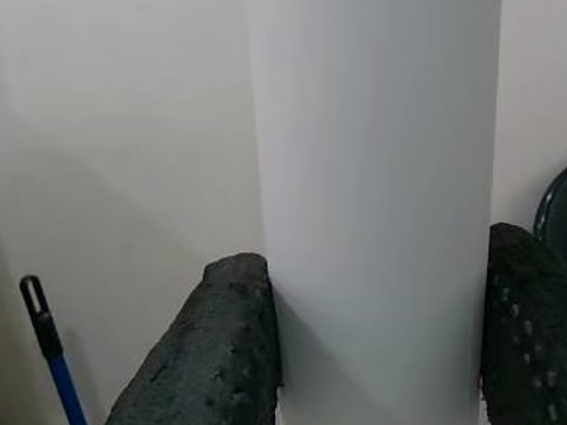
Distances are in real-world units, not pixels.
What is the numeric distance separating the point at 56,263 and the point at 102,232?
7.1 centimetres

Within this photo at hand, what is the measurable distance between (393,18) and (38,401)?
2.950 ft

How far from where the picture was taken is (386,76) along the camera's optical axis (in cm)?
7.1

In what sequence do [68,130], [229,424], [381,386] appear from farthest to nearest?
[68,130]
[381,386]
[229,424]

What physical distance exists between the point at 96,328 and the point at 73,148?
0.242m

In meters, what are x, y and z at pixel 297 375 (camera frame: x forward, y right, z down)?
(0.088, 0.002, 0.023)

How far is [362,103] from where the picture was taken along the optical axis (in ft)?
0.237

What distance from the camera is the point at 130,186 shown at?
0.789 metres

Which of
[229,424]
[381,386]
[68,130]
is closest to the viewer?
[229,424]

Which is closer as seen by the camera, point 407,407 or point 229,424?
point 229,424

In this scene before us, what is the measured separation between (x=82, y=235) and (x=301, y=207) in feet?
2.506

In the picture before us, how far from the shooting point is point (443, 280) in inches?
3.11

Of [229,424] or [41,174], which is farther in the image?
[41,174]

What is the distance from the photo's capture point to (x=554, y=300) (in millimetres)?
70

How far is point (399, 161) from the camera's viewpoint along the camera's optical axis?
0.074 m

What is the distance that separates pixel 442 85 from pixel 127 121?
28.85 inches

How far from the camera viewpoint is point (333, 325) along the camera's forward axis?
0.082 m

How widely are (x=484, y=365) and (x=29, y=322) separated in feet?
2.707

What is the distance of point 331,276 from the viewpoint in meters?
0.080

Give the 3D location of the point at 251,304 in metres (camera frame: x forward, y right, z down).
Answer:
(0.077, -0.004, 0.012)

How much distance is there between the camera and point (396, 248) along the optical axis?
7.7 cm

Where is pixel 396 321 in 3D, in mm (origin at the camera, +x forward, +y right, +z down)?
(80, 15, 14)
